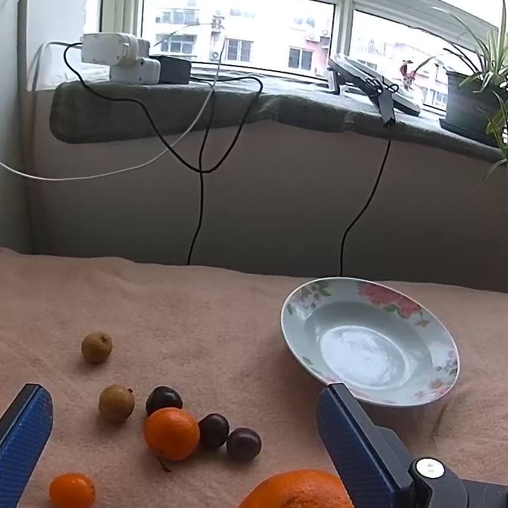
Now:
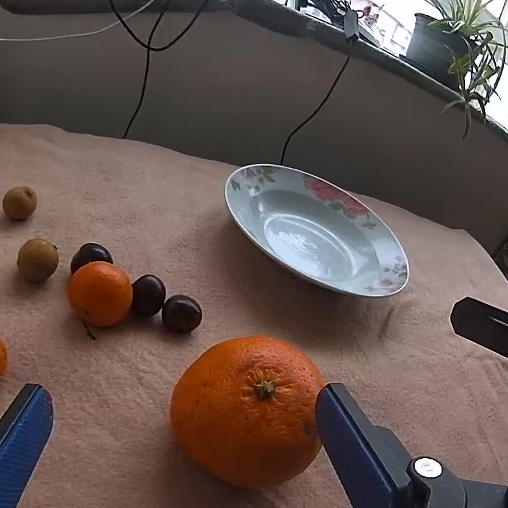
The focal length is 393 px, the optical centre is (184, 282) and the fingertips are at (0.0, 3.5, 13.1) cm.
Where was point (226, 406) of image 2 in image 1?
out of view
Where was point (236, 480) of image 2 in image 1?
out of view
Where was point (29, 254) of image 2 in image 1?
[108, 402]
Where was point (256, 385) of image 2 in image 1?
out of view
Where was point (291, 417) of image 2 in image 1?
out of view
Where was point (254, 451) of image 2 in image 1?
out of view
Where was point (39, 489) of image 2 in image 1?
out of view
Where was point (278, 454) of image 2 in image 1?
out of view
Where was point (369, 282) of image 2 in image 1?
[420, 386]
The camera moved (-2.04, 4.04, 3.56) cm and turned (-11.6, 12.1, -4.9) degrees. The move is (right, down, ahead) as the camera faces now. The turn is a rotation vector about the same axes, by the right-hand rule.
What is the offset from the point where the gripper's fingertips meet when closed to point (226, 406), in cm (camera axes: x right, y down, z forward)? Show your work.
Match in image 1: out of view, so can't triangulate
Depth ≈ 15.0 cm
Right of the camera ≈ 1.7 cm
Down from the camera ≈ 4.9 cm
Offset = (right, down, depth) - fingertips = (1.7, 4.9, 15.0) - (0.0, 3.5, 13.1) = (1.7, 1.4, 1.9) cm
Is that point where the fingertips would close? no
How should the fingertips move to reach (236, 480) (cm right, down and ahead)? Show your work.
Match in image 1: out of view, so can't triangulate
Depth ≈ 14.9 cm
Right of the camera ≈ 2.2 cm
Down from the camera ≈ 8.3 cm
Offset = (right, down, depth) - fingertips = (2.2, 8.3, 14.9) - (0.0, 3.5, 13.1) = (2.2, 4.8, 1.8) cm
Is that point where the fingertips would close? no
